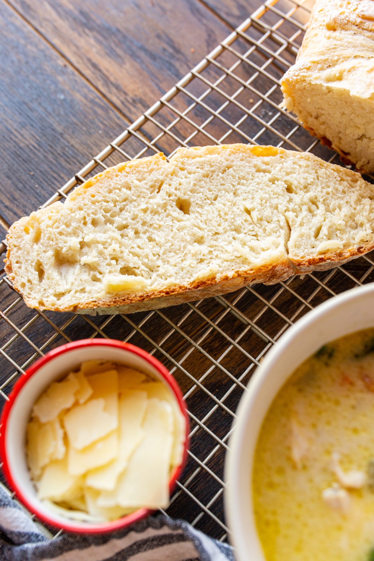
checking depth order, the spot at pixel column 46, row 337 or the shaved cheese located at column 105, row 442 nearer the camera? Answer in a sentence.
Comparing the spot at pixel column 46, row 337 with the shaved cheese located at column 105, row 442, the nearer to the camera is the shaved cheese located at column 105, row 442.

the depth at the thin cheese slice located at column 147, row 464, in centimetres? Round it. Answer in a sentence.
The thin cheese slice located at column 147, row 464 is at a depth of 28cm.

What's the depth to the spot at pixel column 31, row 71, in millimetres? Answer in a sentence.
Looking through the camera, the spot at pixel column 31, row 71 is about 392mm away.

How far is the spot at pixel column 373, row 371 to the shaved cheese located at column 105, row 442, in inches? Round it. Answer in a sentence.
The 3D distance between the spot at pixel column 373, row 371 and the shaved cheese located at column 105, row 442 comes to 5in.

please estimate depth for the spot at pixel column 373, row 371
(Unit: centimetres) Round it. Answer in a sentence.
The camera is separated from the spot at pixel column 373, row 371 by 28cm.

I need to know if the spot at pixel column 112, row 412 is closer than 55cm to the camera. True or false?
True

